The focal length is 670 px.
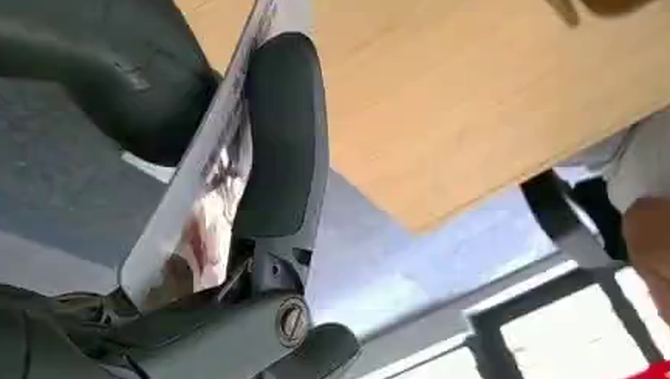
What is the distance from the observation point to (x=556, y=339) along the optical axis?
133.63 inches

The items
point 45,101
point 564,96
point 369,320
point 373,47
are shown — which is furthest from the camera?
point 369,320

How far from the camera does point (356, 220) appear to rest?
232.9 centimetres

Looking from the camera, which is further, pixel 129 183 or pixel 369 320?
pixel 369 320

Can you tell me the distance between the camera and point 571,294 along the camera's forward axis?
341.2cm

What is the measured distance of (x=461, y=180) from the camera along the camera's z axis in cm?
60.7

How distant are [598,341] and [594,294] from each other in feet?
0.713

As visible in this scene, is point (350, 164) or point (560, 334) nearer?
point (350, 164)

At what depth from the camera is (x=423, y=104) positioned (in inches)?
18.98

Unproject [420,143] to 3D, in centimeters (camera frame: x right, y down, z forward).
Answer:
(6.3, -3.6, 52.7)

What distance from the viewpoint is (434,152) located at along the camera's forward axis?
1.795 ft

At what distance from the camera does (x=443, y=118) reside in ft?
1.667

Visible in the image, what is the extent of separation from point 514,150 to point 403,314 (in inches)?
112.94

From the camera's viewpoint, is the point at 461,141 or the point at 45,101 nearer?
the point at 461,141

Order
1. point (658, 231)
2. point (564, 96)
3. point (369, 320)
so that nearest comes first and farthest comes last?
1. point (564, 96)
2. point (658, 231)
3. point (369, 320)

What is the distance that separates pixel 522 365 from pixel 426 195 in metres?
3.039

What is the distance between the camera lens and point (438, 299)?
10.982 feet

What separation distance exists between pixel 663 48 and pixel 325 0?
305mm

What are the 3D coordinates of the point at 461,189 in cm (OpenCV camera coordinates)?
(11.1, -0.1, 61.9)

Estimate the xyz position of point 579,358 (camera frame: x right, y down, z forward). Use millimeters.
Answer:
(1126, 787, 3330)

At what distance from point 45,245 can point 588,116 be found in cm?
159.9

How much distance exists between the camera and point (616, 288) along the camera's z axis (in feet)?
11.037

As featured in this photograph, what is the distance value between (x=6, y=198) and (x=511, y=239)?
209.8cm
